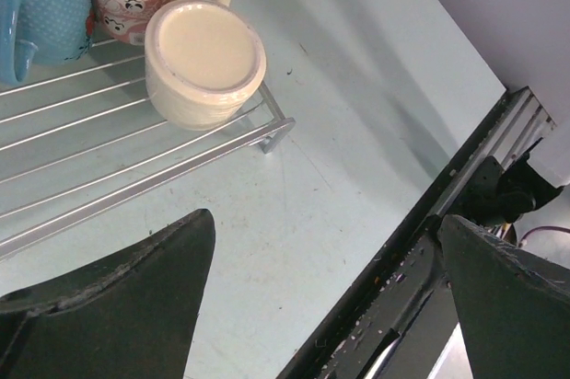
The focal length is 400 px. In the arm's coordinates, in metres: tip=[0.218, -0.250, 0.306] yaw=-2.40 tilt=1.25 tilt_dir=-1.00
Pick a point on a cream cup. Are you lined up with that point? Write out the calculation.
Cream cup: at (203, 59)
Going straight down, the gripper lands at: (196, 278)
Gap right in the picture ≈ -0.032 m
Gap up in the picture ≈ 0.170 m
Picture right, in the arm's axes = (cos(yaw), sin(yaw)) = (cos(-2.40), sin(-2.40)) = (-0.737, -0.675)
Picture up, in the arm's axes = (-sin(yaw), cos(yaw)) = (0.675, -0.737)
Move = gap right × picture right + gap up × picture up = -0.032 × (-0.737, -0.675) + 0.170 × (0.675, -0.737) = (0.138, -0.104) m
Target = tip + move = (0.218, -0.250) + (0.138, -0.104) = (0.356, -0.354) m
Distance to move = √(0.138² + (-0.104)²) = 0.173 m
Lined up (within 0.02 m)? 0.173 ≥ 0.02, so no
